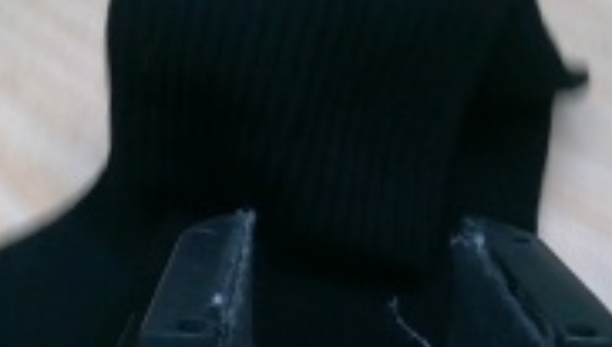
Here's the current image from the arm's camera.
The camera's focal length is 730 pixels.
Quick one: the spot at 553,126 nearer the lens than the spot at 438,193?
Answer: No.
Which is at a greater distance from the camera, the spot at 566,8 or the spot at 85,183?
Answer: spot at 566,8
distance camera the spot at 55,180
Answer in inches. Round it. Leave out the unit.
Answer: 7
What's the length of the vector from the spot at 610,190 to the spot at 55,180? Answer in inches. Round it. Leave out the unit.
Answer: 5
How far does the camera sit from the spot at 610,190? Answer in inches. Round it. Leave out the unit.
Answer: 7
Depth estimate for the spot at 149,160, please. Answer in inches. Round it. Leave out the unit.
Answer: 6
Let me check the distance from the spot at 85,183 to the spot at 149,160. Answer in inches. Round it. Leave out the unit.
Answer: 1
